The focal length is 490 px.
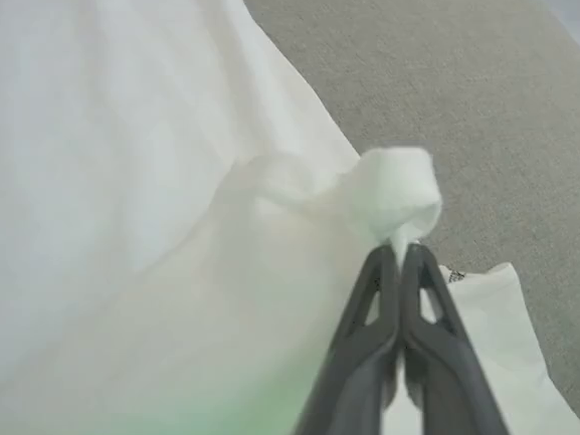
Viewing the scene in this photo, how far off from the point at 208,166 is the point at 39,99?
0.226ft

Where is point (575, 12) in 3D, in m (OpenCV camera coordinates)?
(0.911, -0.669, 1.465)

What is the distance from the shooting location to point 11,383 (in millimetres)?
163

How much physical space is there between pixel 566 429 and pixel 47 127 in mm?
268

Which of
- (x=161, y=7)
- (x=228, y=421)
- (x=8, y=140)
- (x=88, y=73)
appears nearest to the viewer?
(x=228, y=421)

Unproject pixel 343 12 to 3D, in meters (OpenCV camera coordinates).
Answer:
(0.035, -0.138, 0.332)

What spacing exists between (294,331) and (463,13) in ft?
1.127

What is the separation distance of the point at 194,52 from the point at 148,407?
0.169 m

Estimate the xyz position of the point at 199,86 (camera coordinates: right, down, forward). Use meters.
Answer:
(-0.042, -0.063, 0.249)

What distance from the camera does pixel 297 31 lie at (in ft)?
0.989

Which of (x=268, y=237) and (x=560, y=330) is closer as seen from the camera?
(x=268, y=237)

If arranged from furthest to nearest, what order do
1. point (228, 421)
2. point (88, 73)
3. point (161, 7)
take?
point (161, 7) → point (88, 73) → point (228, 421)

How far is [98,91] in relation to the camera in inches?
8.96

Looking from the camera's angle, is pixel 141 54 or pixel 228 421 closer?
pixel 228 421

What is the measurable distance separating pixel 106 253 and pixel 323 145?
11.7 cm

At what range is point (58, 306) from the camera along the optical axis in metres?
0.178

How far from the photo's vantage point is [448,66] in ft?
1.130

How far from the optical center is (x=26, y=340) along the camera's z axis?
170mm

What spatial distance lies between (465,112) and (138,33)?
0.665 feet

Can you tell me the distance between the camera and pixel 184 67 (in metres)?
0.252

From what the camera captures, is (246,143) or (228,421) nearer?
(228,421)

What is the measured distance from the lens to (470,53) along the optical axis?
1.215ft

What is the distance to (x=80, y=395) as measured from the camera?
0.556 ft
